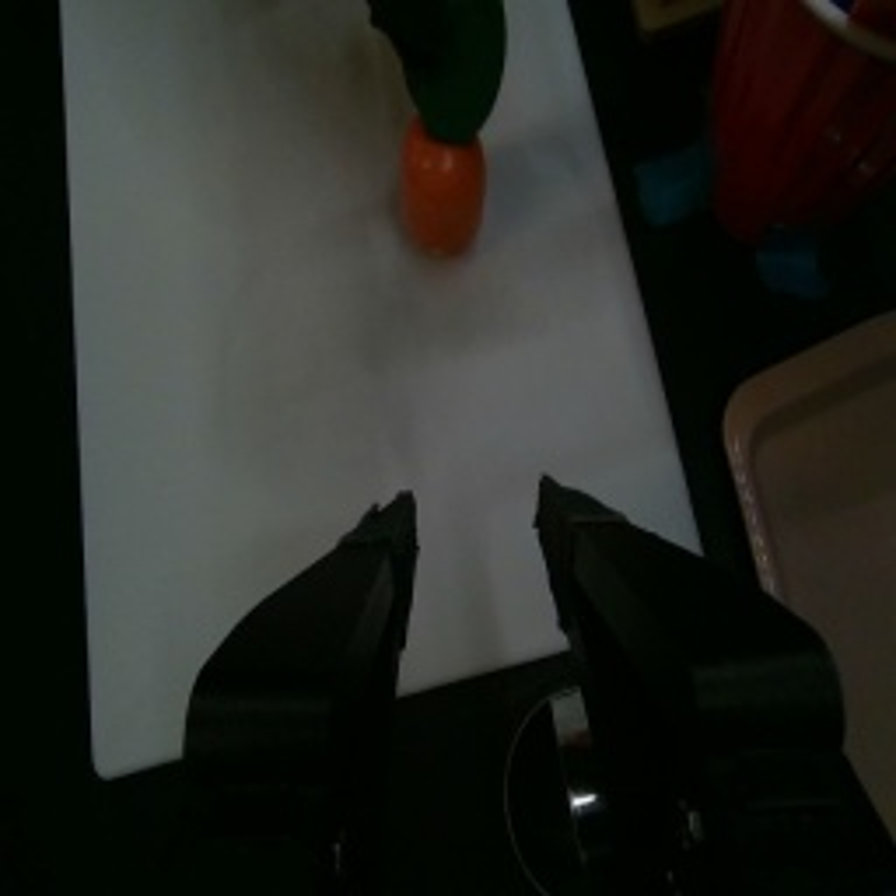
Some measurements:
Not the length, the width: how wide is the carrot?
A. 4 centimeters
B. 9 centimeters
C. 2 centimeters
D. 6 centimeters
A.
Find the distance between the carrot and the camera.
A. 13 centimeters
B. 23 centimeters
B.
